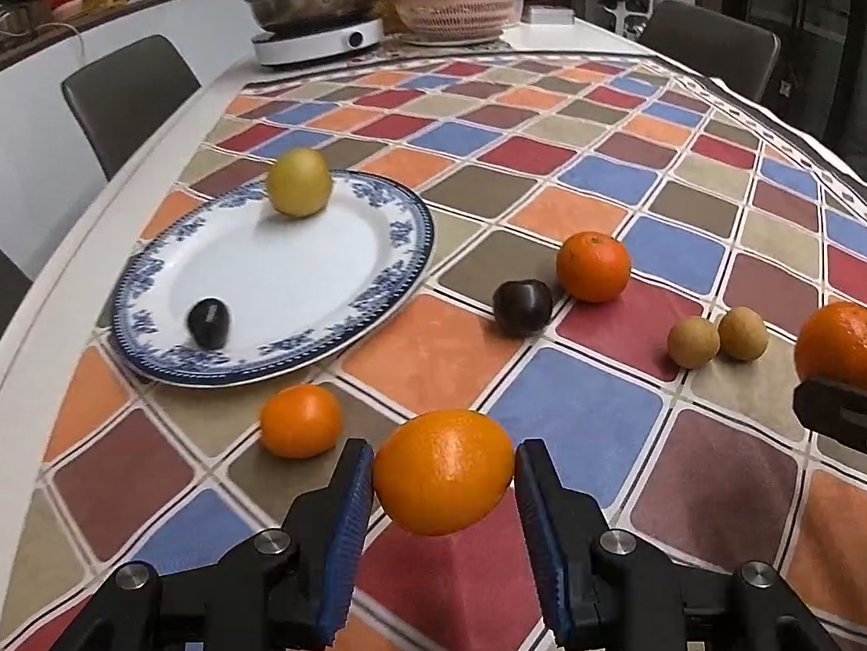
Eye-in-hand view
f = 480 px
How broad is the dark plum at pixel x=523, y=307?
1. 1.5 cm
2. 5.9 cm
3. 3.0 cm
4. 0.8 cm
3. 3.0 cm
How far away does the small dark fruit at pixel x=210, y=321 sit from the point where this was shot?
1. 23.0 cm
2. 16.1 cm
1. 23.0 cm
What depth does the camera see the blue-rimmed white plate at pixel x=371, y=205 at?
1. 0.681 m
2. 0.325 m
2. 0.325 m
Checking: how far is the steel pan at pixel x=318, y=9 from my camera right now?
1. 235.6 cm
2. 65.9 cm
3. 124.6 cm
2. 65.9 cm
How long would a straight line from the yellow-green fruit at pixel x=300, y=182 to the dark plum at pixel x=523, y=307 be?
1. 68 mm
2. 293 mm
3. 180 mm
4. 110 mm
3. 180 mm
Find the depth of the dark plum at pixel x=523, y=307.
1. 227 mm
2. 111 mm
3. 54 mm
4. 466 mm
1. 227 mm
